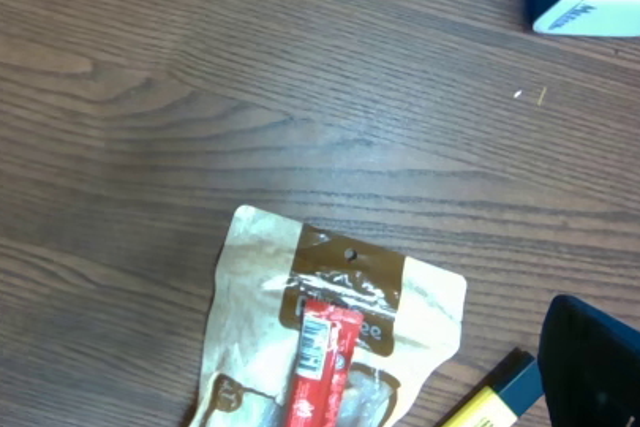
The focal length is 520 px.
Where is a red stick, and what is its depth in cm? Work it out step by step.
Position in the image: (327, 336)
Endpoints: (295, 363), (346, 374)
Size in pixels = √((346 - 295)² + (374 - 363)²) = 52 px
True size ≈ 3.0 cm
Depth = focal length × true size / size in pixels = 520 × 3.0 / 52 = 30.0 cm
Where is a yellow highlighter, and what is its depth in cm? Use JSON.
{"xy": [485, 402], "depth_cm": 31.3}
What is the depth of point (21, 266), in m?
0.322
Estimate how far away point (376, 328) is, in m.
0.304
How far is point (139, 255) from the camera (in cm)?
32.4
